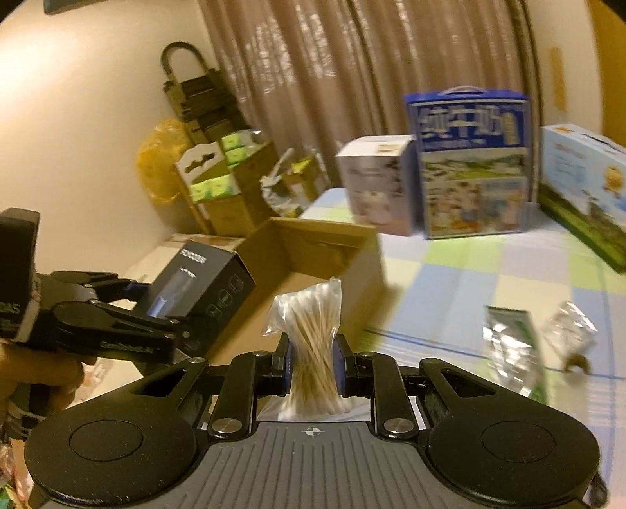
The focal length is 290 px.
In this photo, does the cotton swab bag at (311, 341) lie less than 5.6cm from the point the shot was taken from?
no
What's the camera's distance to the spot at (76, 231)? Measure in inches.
Approximately 47.3in.
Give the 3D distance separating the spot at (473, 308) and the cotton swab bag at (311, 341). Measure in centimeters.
I get 36.8cm.
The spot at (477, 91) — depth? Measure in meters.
Looks like 0.375m.
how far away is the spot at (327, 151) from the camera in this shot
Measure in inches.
About 69.0in from the camera.
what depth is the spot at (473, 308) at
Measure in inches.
Looks like 16.0in.
